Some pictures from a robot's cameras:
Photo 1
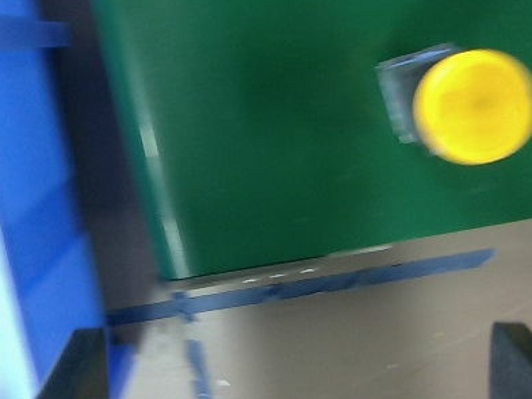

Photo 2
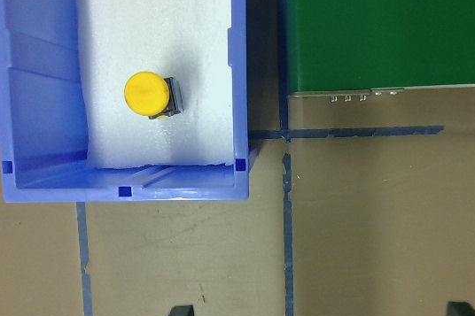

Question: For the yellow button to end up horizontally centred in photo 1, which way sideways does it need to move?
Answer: Left.

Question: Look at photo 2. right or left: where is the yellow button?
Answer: Left.

